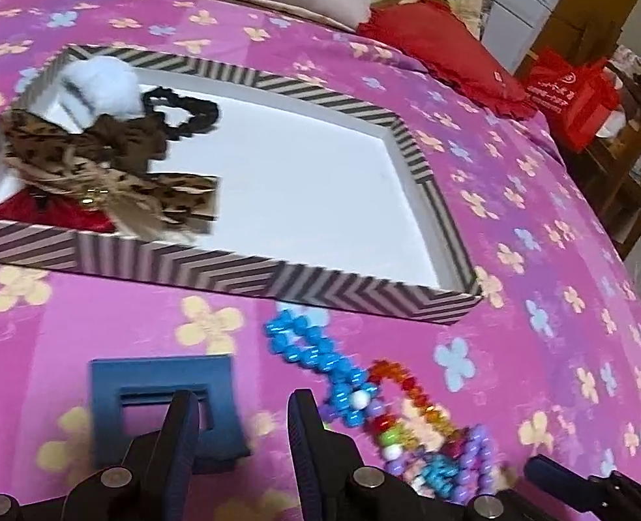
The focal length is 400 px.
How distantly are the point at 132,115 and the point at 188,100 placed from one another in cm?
6.6

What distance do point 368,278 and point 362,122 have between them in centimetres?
23.2

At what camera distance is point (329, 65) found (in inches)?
20.07

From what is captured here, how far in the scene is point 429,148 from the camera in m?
0.460

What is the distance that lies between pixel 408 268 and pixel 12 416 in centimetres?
27.1

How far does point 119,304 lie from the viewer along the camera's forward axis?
0.189 meters

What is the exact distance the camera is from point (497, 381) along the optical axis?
0.880 feet

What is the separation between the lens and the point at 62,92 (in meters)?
0.256

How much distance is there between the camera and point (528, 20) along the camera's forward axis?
3.533 ft

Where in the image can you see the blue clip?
(163, 396)

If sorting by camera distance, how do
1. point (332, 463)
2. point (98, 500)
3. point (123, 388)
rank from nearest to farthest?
point (98, 500)
point (332, 463)
point (123, 388)

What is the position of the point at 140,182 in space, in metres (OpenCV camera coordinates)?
(-0.098, -0.045, 0.204)

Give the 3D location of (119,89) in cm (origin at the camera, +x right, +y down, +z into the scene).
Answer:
(-13.8, -12.9, 24.6)

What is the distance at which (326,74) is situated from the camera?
49.1cm

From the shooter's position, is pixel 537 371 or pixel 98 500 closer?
pixel 98 500

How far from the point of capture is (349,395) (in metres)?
0.196

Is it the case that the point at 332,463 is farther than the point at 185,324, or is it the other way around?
the point at 185,324

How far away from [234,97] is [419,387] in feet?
0.960
